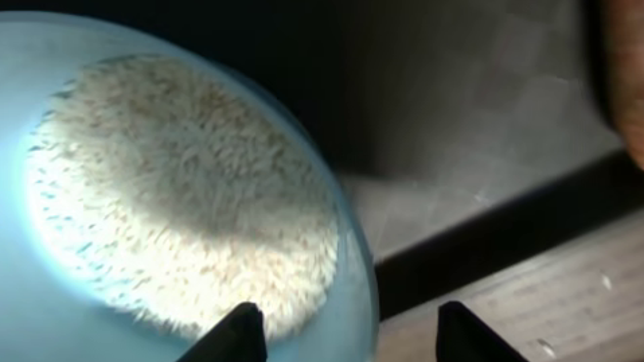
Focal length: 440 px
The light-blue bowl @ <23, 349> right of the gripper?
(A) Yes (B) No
B

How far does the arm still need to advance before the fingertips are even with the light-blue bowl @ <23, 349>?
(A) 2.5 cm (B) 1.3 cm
B

